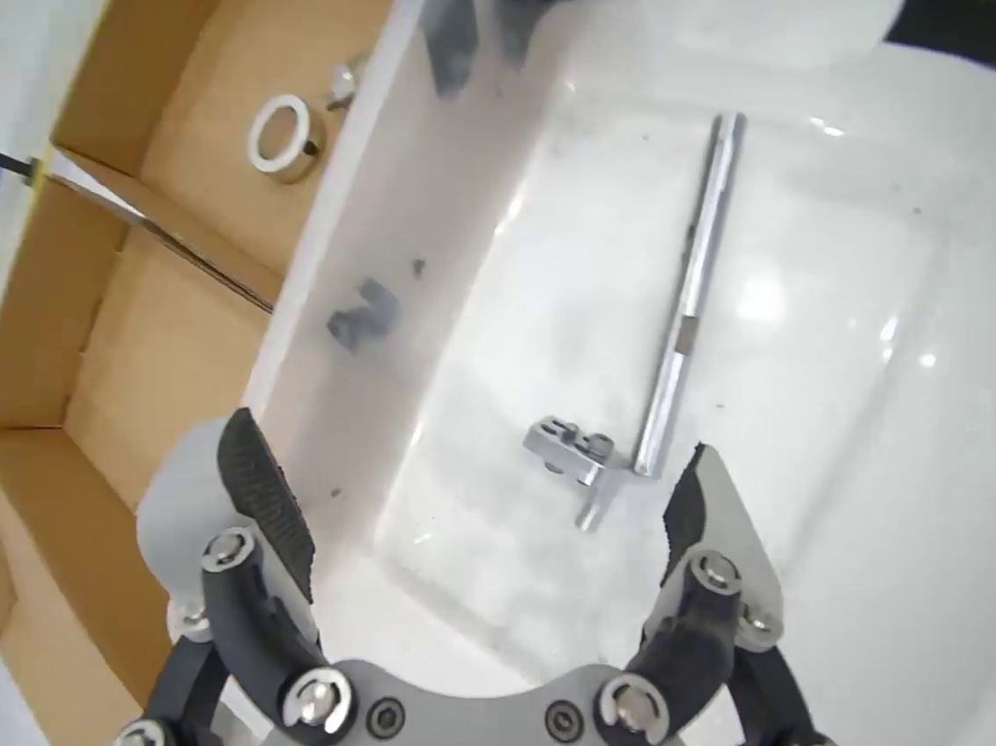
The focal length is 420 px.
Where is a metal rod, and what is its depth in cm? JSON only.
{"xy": [726, 144], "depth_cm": 17.0}
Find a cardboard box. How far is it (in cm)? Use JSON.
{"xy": [119, 340], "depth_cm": 33.4}
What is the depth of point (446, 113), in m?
0.154
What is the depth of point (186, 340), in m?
0.300
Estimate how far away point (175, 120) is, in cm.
31.9
